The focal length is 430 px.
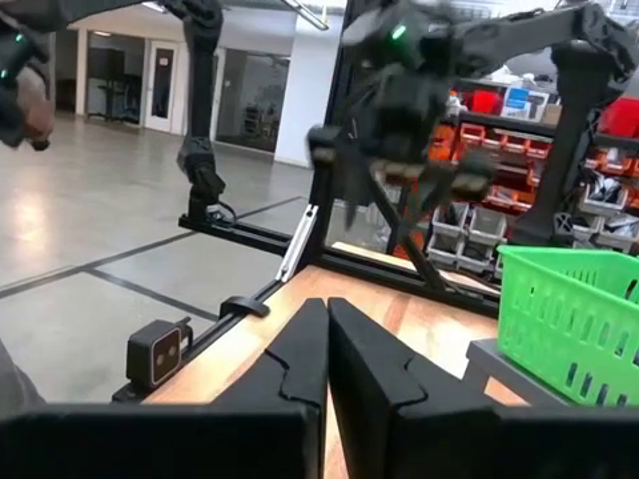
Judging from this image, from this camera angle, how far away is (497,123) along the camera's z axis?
2.165 metres

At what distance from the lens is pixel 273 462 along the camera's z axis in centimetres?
3.4

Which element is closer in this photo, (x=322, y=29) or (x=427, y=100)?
(x=427, y=100)

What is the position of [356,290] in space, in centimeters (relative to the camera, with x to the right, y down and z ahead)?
(5.9, 8.5, 71.6)

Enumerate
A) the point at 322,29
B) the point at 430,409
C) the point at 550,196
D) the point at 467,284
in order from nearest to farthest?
the point at 430,409
the point at 550,196
the point at 467,284
the point at 322,29

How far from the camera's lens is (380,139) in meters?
0.431

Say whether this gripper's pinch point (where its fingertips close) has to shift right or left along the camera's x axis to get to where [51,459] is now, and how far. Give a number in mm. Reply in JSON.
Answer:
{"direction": "left", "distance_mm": 23}

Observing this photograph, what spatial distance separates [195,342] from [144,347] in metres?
0.121

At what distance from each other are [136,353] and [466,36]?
0.454 meters

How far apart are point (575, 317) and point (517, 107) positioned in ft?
7.183

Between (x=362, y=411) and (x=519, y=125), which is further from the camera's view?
(x=519, y=125)

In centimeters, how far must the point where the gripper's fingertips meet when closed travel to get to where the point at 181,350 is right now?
37.6

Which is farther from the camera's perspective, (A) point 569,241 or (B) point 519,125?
(B) point 519,125

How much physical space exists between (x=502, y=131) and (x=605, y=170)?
468 mm

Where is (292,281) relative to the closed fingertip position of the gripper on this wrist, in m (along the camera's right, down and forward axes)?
(-0.048, 0.050, 0.596)

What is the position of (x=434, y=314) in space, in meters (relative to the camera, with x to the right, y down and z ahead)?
(0.176, 0.117, 0.680)

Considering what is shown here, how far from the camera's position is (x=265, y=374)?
2.56 inches

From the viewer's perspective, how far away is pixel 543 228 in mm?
664

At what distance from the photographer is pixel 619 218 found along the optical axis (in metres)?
1.984

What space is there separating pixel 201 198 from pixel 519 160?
5.745 feet

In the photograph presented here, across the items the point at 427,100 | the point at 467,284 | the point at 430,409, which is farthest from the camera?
the point at 467,284

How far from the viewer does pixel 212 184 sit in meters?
0.861

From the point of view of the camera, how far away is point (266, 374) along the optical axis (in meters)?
0.065

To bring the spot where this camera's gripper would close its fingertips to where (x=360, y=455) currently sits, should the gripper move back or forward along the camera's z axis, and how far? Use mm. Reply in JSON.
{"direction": "back", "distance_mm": 36}

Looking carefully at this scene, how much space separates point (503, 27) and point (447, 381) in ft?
1.748

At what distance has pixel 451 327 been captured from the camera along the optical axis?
2.112 feet

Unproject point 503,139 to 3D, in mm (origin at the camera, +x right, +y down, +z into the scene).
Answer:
(892, -490, 2168)
